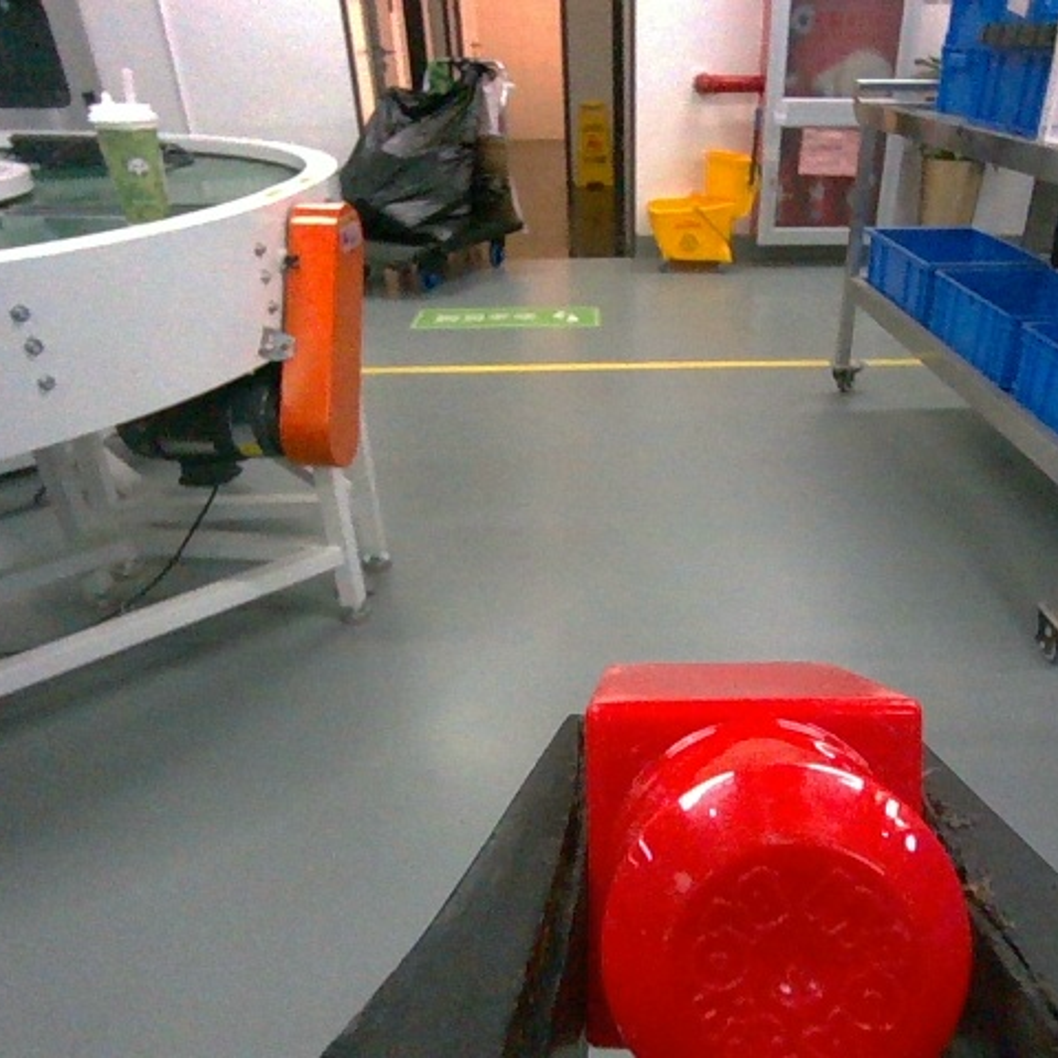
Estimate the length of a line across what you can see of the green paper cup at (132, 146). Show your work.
Physical size ≈ 7.7 cm
Edges: (104, 156), (156, 139)
Size in pixels = √((156 − 104)² + (156 − 139)²) = 55 px
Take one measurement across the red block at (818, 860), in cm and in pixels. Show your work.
Physical size ≈ 3.0 cm
Edges: (587, 860), (948, 860)
Size in pixels = 948 − 587 = 361 px
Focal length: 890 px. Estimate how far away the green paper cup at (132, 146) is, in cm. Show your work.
Distance = focal length × physical size / size in pixels = 890 × 7.7 / 55 = 124.6 cm
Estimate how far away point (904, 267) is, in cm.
245.4
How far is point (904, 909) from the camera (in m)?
0.063
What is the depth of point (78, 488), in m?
1.793
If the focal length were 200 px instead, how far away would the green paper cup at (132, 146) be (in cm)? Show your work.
Distance = focal length × physical size / size in pixels = 200 × 7.7 / 55 = 28.0 cm
